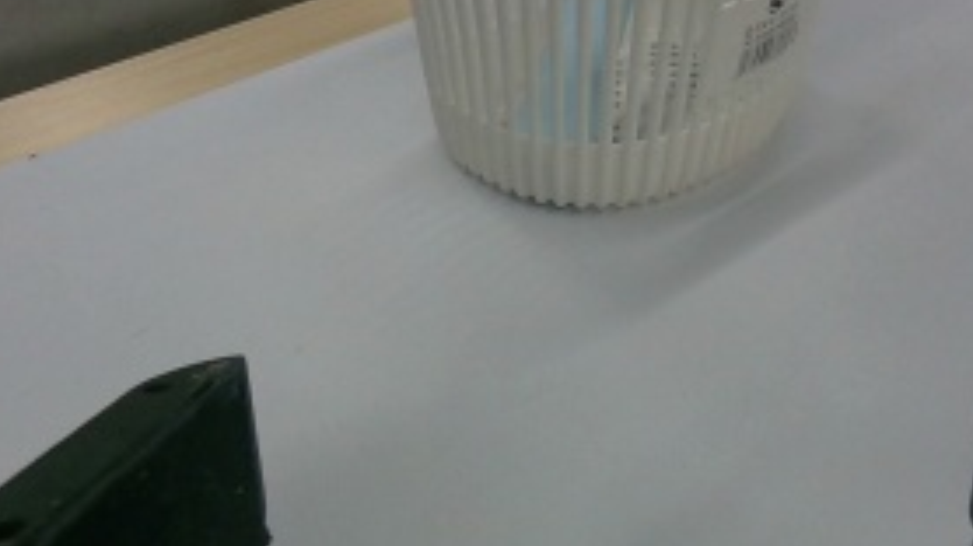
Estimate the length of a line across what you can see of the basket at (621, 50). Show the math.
True size: about 13.1 cm
Edge pixels: (421, 59), (803, 59)
Size in pixels = 803 - 421 = 382 px
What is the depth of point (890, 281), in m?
0.248
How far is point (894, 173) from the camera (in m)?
0.287
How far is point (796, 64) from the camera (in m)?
0.271
